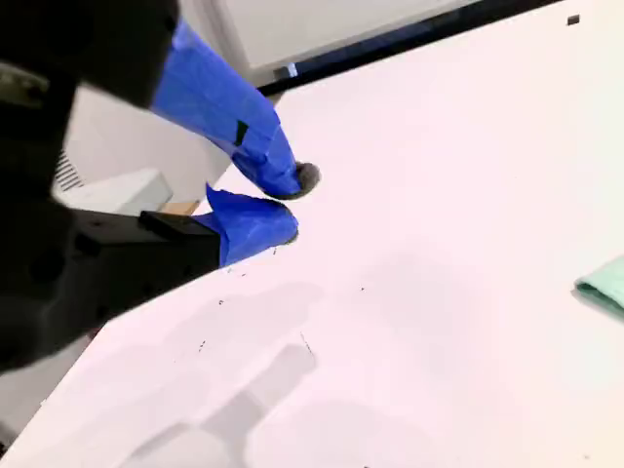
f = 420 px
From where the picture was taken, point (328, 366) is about 13.8 centimeters away.
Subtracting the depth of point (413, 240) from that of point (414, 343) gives -6.2 centimeters.
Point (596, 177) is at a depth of 20.3 centimeters.
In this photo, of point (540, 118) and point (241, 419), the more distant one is point (540, 118).
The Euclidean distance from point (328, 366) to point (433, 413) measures 3.9 centimeters.
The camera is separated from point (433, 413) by 11.1 centimeters.
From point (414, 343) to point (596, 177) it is 13.6 centimeters.
